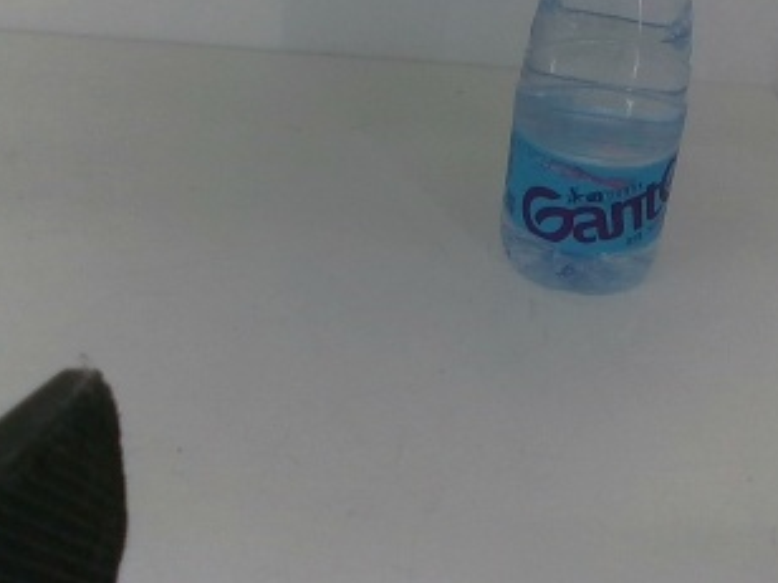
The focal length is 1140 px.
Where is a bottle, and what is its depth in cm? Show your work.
Location: (599, 76)
Endpoints: (523, 62), (688, 84)
Apparent size = sqrt((688 - 523)**2 + (84 - 62)**2) = 166 px
Real size ~ 6.1 cm
Depth = focal length * real size / apparent size = 1140 * 6.1 / 166 = 41.9 cm
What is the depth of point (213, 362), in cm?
39.3
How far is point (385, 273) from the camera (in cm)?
45.0
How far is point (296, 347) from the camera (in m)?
0.404
